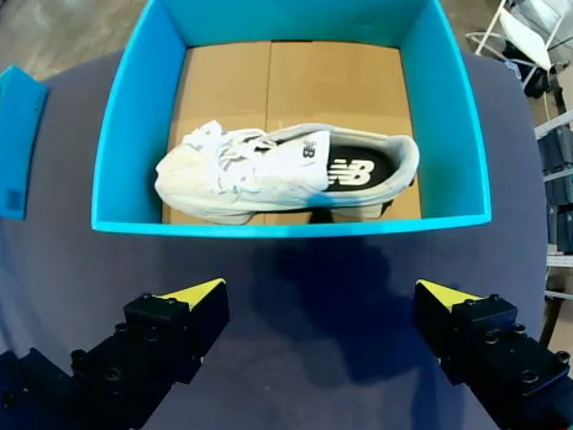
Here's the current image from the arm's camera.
(1) If you're looking at the shoe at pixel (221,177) in the image and want to look at the insole next, which way do you shift your gaze, right or left?
Solution: right
(2) Tap the insole on its left side, camera view. Does the insole end up farther or closer, relative to the shoe?
Solution: farther
